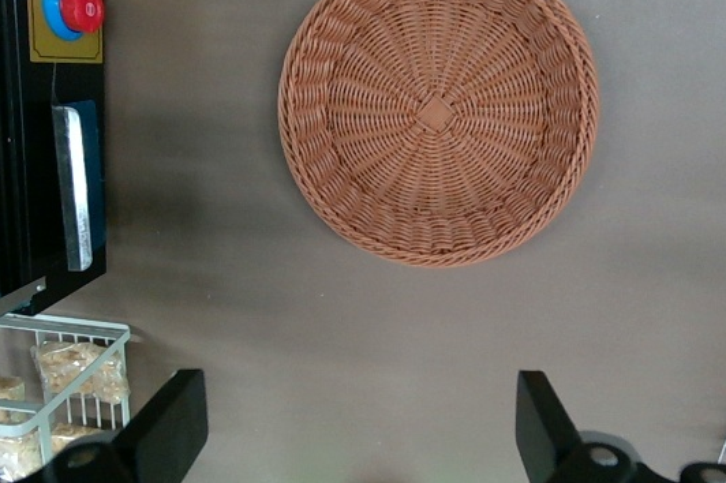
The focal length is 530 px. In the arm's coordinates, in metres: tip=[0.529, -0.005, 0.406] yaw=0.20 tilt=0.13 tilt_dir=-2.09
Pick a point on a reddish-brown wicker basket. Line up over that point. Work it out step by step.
Reddish-brown wicker basket: pixel (438, 89)
Where the gripper would land: (424, 159)
Offset right in the picture ~ 0.014 m
Offset up in the picture ~ 0.070 m
Picture right, in the arm's axes = (cos(yaw), sin(yaw)) = (cos(0.20), sin(0.20)) = (0.980, 0.199)
Picture up, in the arm's axes = (-sin(yaw), cos(yaw)) = (-0.199, 0.980)
Move = offset right * picture right + offset up * picture up = 0.014 * (0.980, 0.199) + 0.070 * (-0.199, 0.980) = (0.000, 0.071) m
Target = tip + move = (0.529, -0.005) + (0.000, 0.071) = (0.529, 0.066) m
Length of the move = sqrt(0.000**2 + 0.071**2) = 0.071 m
Lined up already (within 0.02 m)? 0.071 >= 0.02, so no
